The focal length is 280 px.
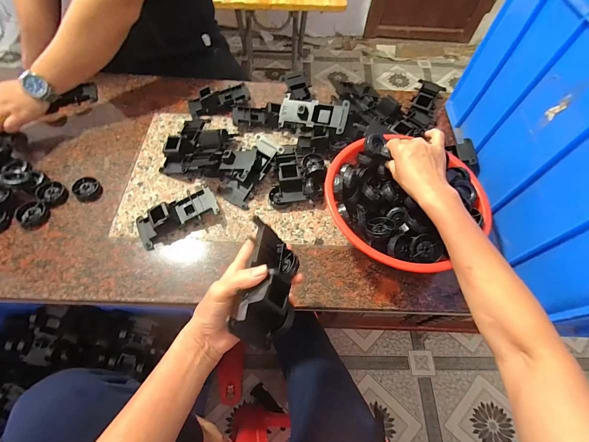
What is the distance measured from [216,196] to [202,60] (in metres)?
0.516

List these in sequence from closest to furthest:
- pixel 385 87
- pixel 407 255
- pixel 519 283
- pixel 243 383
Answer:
pixel 519 283
pixel 407 255
pixel 243 383
pixel 385 87

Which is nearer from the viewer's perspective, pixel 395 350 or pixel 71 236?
pixel 71 236

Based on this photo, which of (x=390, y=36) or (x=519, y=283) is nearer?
(x=519, y=283)

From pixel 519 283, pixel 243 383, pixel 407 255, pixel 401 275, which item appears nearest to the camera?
pixel 519 283

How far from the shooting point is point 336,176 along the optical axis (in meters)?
0.490

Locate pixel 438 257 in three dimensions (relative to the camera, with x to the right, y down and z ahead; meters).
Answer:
(0.221, 0.056, 0.437)

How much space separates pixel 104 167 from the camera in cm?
59.6

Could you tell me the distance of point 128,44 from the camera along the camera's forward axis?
69.8cm

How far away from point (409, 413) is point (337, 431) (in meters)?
0.628

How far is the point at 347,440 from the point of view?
46.3cm

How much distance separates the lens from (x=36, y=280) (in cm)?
47.2

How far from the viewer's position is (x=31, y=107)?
57.7cm

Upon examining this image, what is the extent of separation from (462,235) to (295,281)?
217 millimetres

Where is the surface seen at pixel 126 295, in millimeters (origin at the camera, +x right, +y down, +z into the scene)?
(-276, 123, 467)

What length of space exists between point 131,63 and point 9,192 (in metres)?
0.416

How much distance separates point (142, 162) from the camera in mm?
606

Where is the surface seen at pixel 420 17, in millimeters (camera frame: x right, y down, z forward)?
(828, -1336, 1865)

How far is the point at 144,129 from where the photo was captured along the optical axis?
0.655 metres

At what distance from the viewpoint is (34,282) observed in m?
0.471

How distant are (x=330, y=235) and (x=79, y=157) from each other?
0.553 m

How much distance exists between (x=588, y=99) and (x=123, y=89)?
35.76 inches

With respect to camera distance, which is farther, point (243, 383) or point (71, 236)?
point (243, 383)
